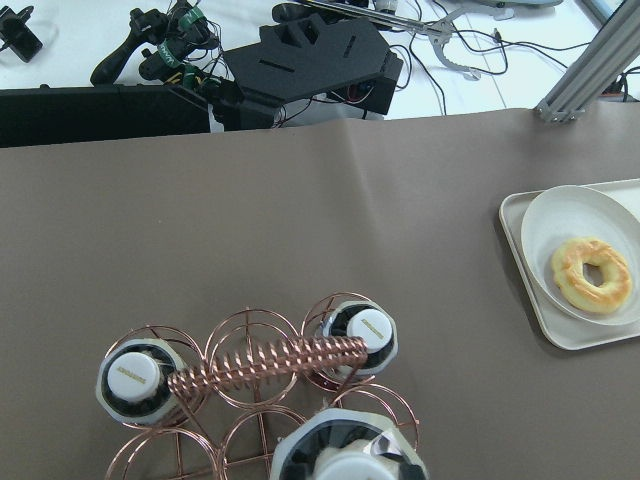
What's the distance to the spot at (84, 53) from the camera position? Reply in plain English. Approximately 800 millimeters.
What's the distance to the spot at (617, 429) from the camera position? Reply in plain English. Approximately 551 millimeters.
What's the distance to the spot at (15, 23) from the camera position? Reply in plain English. Approximately 746 millimeters.
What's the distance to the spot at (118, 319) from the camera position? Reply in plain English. Approximately 521 millimeters.
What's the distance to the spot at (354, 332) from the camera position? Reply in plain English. Approximately 335 millimeters.
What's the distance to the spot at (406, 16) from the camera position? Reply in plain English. Approximately 958 millimeters.
